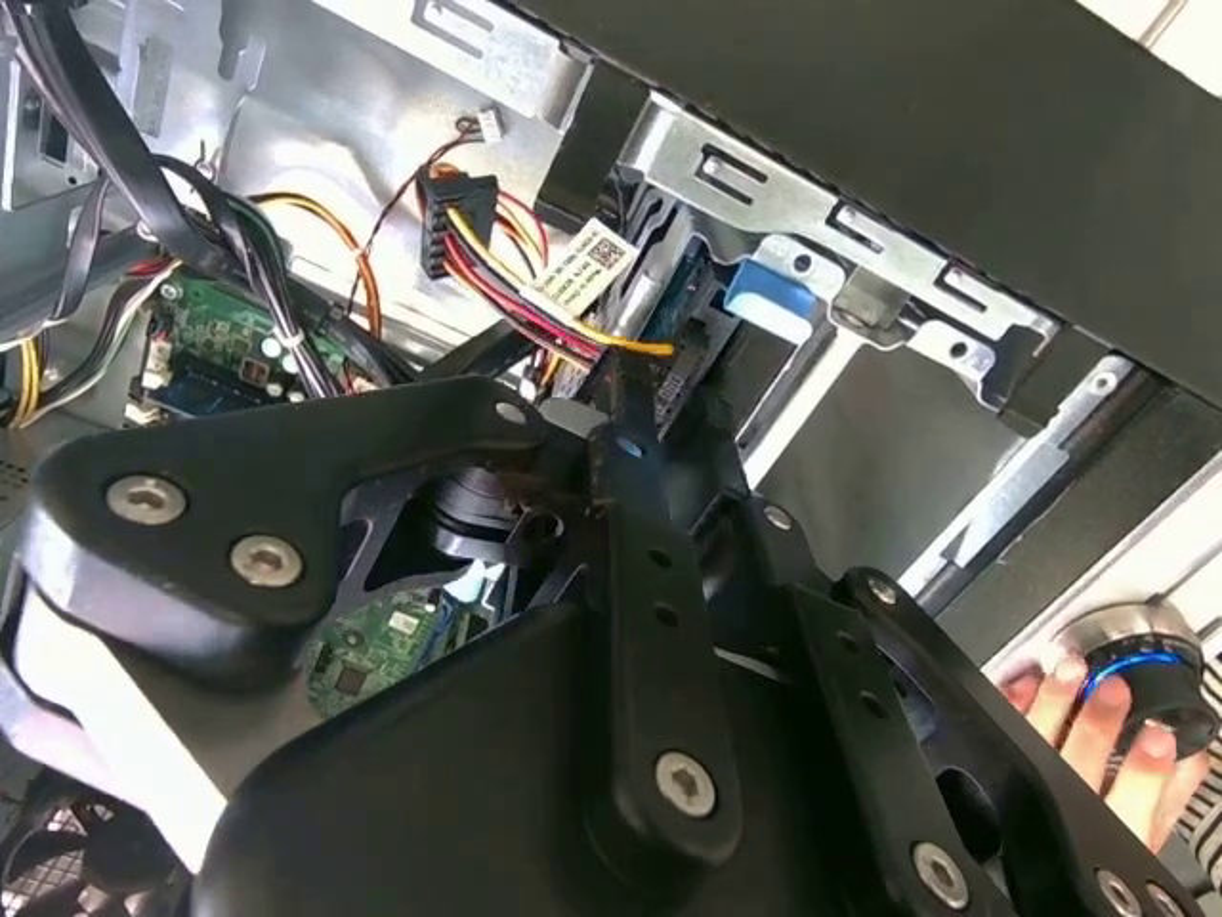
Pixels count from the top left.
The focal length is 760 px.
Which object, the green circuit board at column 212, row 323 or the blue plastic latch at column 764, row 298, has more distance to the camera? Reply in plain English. the green circuit board
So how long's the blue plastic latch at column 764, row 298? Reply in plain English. Best guess, 16mm.
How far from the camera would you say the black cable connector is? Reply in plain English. Approximately 161mm.
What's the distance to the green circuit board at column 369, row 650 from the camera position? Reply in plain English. It's roughly 394mm from the lens.
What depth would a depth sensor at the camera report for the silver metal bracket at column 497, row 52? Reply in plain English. Maybe 112mm.
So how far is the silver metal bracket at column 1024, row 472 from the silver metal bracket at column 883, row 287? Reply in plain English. Estimated: 46mm.
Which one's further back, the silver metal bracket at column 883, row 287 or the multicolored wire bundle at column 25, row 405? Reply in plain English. The multicolored wire bundle, by depth.
